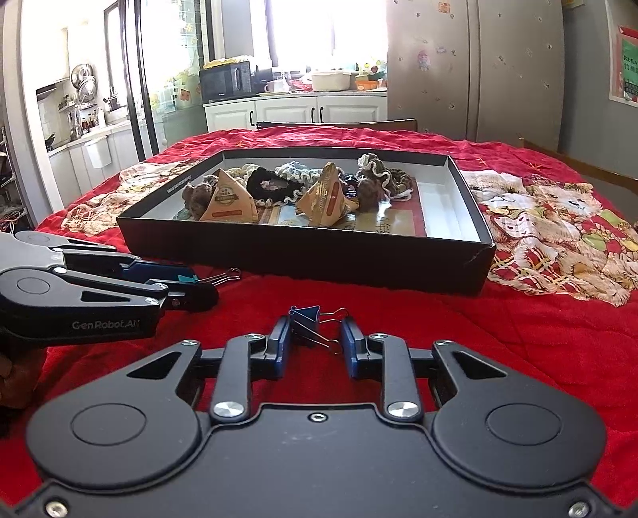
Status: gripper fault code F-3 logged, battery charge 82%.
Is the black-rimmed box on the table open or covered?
Open at the top
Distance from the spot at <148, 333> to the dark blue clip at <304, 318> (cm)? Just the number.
8.1
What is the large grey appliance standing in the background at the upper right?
It is a refrigerator.
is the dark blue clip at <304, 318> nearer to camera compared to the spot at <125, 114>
yes
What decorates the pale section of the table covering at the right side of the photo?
It bears a floral pattern with a lacy-looking edge.
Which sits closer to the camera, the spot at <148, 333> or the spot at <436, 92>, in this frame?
spot at <148, 333>
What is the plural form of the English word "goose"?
Geese
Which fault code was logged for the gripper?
The logged fault code was F-3.
